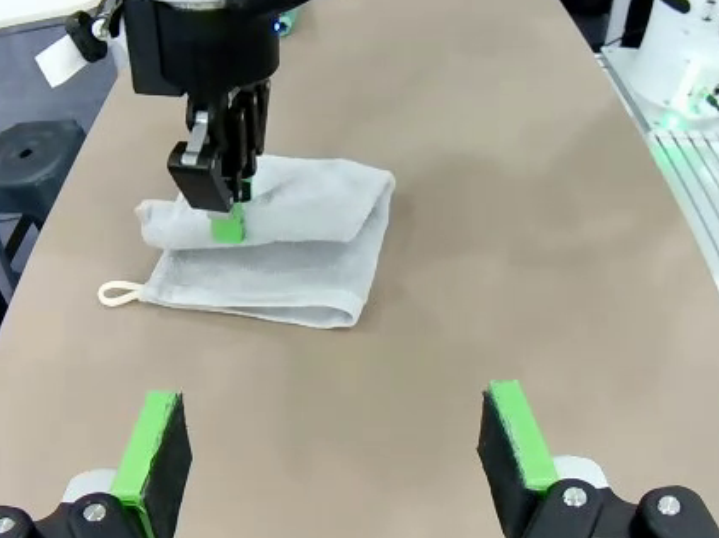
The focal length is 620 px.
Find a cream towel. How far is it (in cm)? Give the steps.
Position in the image: (304, 249)
Endpoints: (139, 216), (380, 250)
Size in the image = √((380 - 139)² + (250 - 216)²) = 243 px
True size ≈ 20.2 cm
Distance = focal length · true size / size in the image = 620 · 20.2 / 243 = 51.5 cm
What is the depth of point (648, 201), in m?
0.525
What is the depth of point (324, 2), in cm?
83.1
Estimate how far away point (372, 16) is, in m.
0.792
